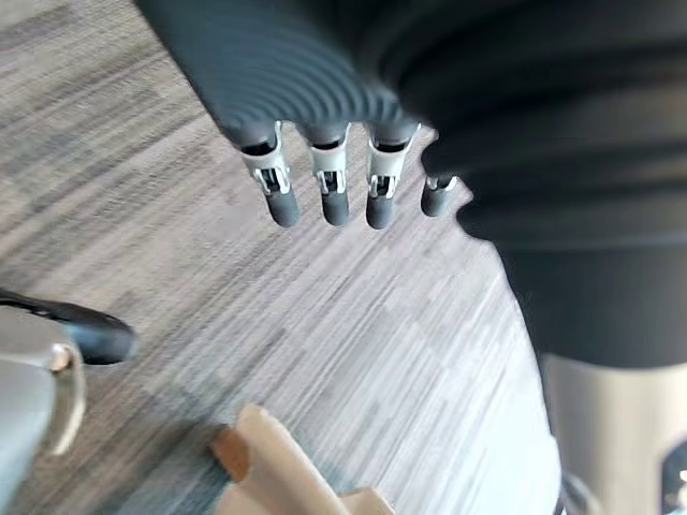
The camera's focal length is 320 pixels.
- the spot at pixel <183, 293> or the spot at pixel <366, 410> farther away: the spot at pixel <366, 410>
- the spot at pixel <644, 454> depth (from camera): 62 millimetres
- Distance (the spot at pixel <350, 229>, the spot at pixel <644, 454>): 736 millimetres
